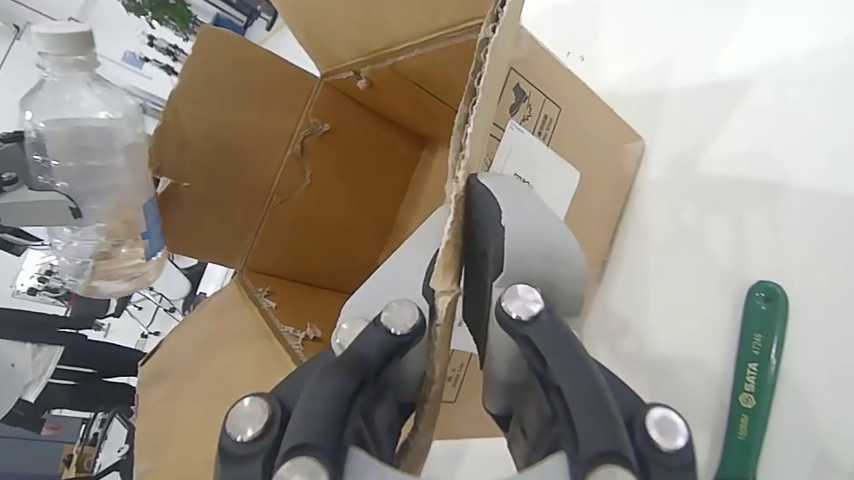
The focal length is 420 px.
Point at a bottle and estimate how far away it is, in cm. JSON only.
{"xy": [87, 137], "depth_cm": 23.2}
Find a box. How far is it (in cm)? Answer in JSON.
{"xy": [295, 178], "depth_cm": 46.0}
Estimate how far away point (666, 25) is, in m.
0.334
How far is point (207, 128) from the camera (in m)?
0.414
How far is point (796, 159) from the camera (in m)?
0.238
